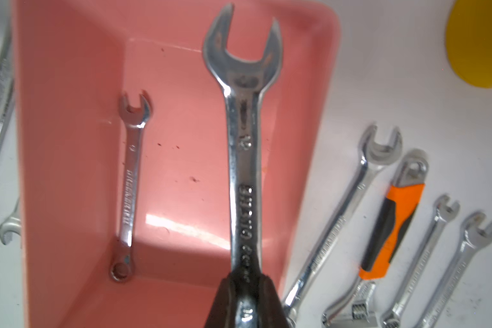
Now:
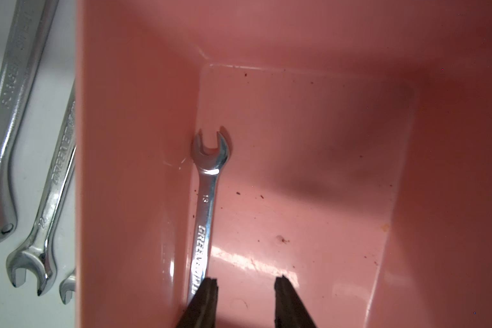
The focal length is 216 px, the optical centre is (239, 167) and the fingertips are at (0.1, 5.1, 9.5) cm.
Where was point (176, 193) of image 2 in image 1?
[108, 144]
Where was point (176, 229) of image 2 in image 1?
[108, 174]
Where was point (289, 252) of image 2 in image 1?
[199, 189]
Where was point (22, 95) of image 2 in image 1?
out of view
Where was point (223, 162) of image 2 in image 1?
[146, 119]
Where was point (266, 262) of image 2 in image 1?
[182, 197]
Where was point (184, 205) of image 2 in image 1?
[115, 154]
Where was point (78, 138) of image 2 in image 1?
[16, 97]
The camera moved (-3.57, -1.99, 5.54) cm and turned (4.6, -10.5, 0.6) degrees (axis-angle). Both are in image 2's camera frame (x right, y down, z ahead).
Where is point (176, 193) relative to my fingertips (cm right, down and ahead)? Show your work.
Same point in image 1: (108, 144)
Lens distortion: small, but non-square pixels can throw off triangulation
Depth by eye ≈ 14.3 cm
Right of the camera = (x - centre x) · depth / focal length = (176 - 239) · 14.3 / 216 = -4.2 cm
Down from the camera = (y - centre y) · depth / focal length = (193 - 167) · 14.3 / 216 = 1.7 cm
From the fingertips = (right, down, depth) - fingertips = (-4.2, 1.7, 14.3) - (0.1, 5.1, 9.5) = (-4.3, -3.4, 4.8) cm
Would closing now pinch that exact spot? no
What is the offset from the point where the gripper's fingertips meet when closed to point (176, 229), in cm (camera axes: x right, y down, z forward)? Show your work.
Same point in image 1: (108, 174)
Lens distortion: small, but non-square pixels can throw off triangulation
Depth by eye ≈ 14.9 cm
Right of the camera ≈ -4.4 cm
Down from the camera ≈ 4.0 cm
From the fingertips = (right, down, depth) - fingertips = (-4.4, 4.0, 14.9) - (0.1, 5.1, 9.5) = (-4.5, -1.1, 5.4) cm
Would closing now pinch that exact spot? no
